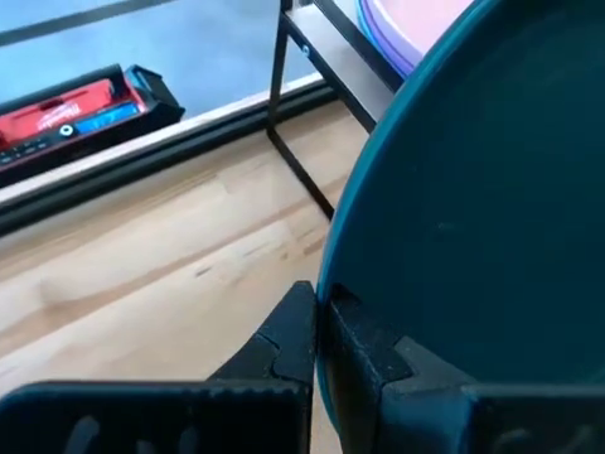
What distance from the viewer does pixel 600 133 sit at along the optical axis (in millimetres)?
122

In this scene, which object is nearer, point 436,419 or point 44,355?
point 436,419

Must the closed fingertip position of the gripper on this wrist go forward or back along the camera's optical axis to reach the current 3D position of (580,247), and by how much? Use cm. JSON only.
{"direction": "forward", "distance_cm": 2.7}

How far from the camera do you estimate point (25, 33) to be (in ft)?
4.915

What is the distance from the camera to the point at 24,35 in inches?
58.74

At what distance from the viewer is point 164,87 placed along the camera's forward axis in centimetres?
103.8

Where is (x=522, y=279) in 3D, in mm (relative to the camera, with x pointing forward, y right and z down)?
(136, 72, 17)

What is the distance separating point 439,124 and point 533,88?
0.029 metres

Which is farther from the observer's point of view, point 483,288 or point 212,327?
point 212,327

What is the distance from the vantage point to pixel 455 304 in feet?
0.432

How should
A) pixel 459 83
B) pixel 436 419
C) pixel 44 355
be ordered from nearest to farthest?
1. pixel 436 419
2. pixel 459 83
3. pixel 44 355

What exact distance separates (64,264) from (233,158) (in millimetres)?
180

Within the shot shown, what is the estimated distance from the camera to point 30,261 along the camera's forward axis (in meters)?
0.327

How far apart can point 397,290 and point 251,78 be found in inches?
63.25

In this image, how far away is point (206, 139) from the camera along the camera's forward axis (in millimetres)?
392

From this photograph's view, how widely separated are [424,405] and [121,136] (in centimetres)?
104.7

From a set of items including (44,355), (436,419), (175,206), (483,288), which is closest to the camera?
(436,419)

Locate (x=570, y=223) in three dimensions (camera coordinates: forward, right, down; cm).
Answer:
(13.3, 8.5, -0.1)

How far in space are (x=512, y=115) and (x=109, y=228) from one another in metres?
0.331

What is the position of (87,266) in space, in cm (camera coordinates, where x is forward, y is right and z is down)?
(33.4, -18.1, 3.3)

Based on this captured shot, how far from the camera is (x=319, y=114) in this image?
1.476 feet

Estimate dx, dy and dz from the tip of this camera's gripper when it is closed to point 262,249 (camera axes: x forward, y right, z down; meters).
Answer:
(0.260, -0.042, 0.000)

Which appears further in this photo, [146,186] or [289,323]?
[146,186]

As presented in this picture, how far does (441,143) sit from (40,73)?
68.22 inches

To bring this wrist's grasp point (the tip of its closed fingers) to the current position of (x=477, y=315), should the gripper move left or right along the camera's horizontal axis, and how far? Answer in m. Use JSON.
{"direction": "right", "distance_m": 0.052}

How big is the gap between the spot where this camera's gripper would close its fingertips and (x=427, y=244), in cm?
3.7

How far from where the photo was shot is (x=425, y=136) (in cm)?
10.8
